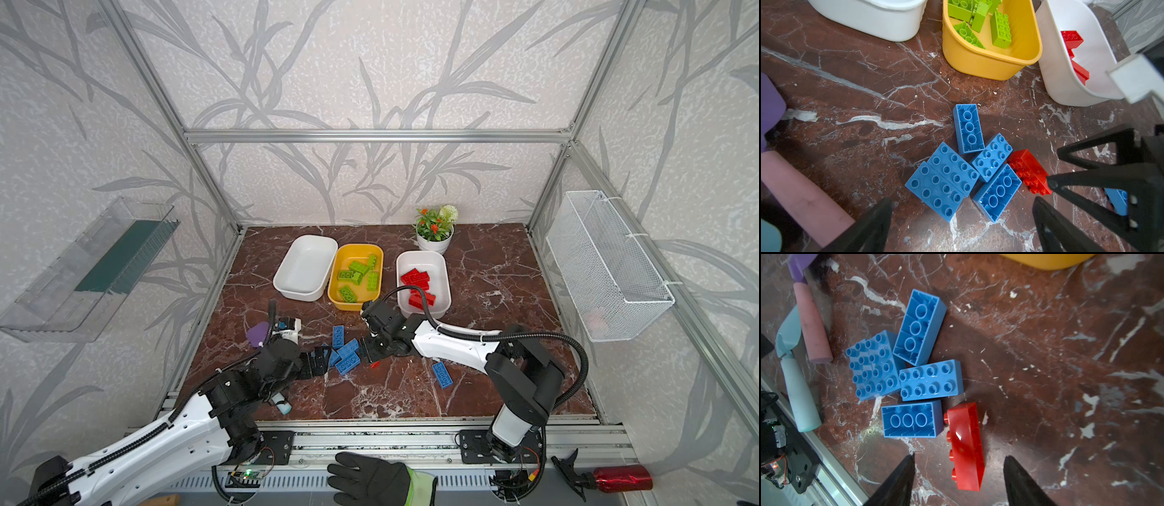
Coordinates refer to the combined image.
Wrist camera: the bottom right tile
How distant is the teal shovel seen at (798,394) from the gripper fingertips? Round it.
26 centimetres
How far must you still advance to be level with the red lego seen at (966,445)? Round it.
2 centimetres
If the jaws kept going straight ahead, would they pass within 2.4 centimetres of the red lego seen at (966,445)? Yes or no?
Yes
